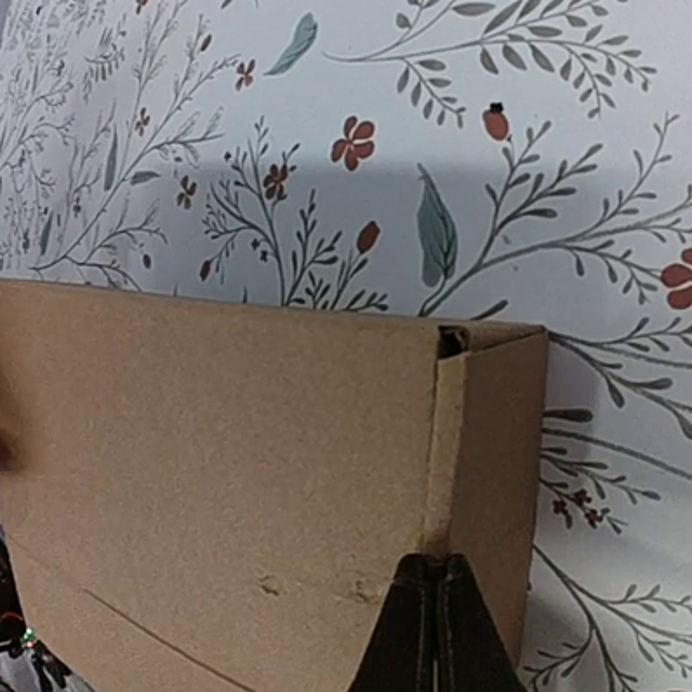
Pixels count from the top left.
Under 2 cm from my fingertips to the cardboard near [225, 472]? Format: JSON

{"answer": false}

